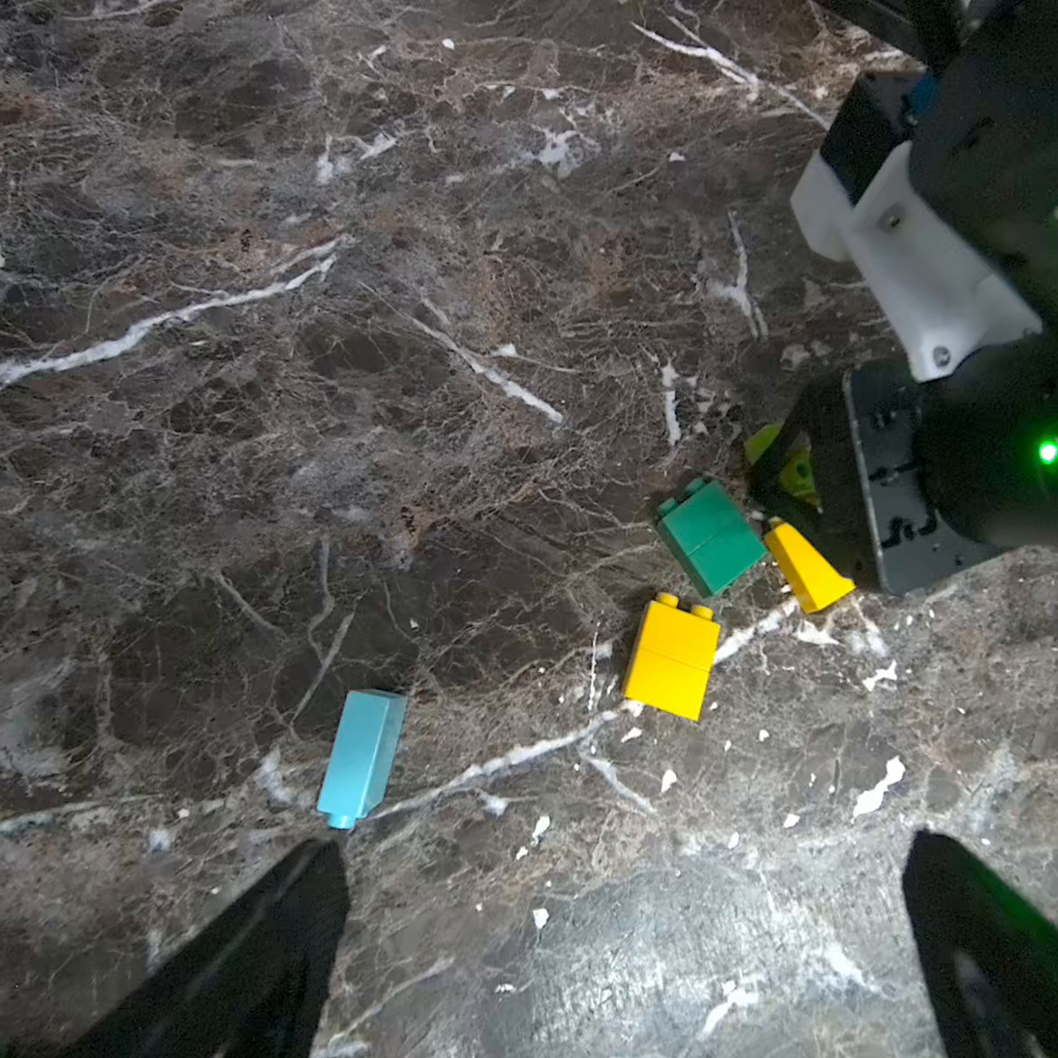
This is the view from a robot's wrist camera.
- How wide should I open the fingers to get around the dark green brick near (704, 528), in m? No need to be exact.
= 0.04
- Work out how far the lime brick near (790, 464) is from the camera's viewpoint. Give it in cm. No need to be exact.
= 25
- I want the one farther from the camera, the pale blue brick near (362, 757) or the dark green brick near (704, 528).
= dark green brick
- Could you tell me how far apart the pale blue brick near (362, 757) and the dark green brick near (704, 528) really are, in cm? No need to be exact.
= 16
